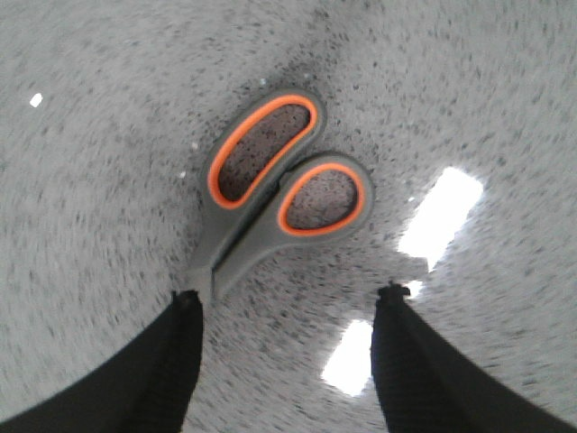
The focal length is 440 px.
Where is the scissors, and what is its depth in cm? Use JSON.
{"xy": [247, 227], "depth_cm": 22.1}
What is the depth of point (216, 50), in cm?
22.9
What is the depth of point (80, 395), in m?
0.069
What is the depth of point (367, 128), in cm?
22.1
